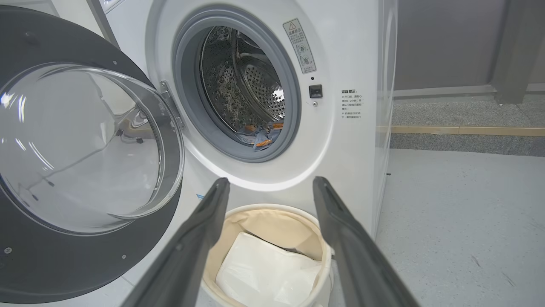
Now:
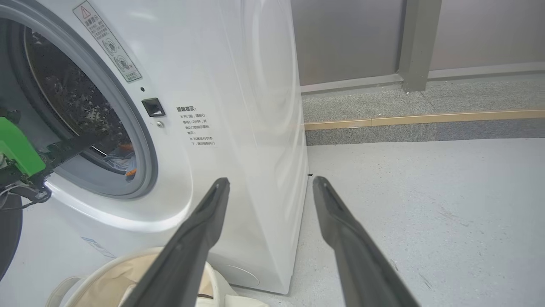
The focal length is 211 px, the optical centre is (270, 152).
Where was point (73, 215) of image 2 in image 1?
[204, 174]
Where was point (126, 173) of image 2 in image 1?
[254, 144]
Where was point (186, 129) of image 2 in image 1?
[342, 106]
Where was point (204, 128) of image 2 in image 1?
[356, 106]
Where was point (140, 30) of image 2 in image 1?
[336, 39]
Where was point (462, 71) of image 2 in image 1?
out of view
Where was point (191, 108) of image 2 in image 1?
[353, 91]
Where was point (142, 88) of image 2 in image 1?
[312, 78]
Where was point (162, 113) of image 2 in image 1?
[320, 95]
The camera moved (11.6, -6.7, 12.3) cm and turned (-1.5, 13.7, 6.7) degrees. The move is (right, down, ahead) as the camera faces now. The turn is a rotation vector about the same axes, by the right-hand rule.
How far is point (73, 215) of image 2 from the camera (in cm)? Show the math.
Match in image 1: (204, 174)
Lens distortion: too large to triangulate
Estimated depth ≈ 48.7 cm
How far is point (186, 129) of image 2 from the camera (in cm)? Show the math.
Match in image 1: (342, 106)
Lens distortion: small
Corrected for the turn = (342, 106) rotated by (1.5, -13.7, -6.7) degrees = (284, 98)
Disparity in x = 284 - 186 = 98 px
Pixels from centre = 284 - 270 = 14 px
Depth = (focal length · move right - pixels from centre · move ahead) / disparity = (211 · 11.6 - 14 · 12.3) / 98 = (2447.6 - 172.2) / 98 = 2275.4 / 98 = 23.2 cm
